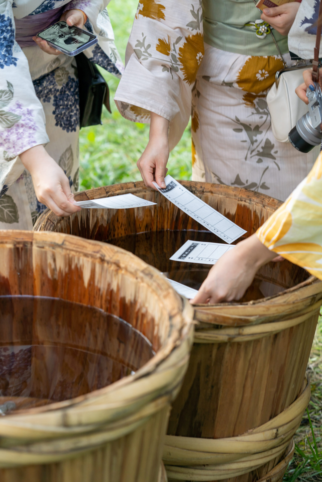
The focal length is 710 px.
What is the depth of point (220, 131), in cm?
196.5
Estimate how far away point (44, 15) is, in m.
1.72
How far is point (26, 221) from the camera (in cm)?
191.5
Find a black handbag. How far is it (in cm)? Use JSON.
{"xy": [91, 92], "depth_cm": 197.3}
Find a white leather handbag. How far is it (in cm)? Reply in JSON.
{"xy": [286, 101], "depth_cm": 174.8}
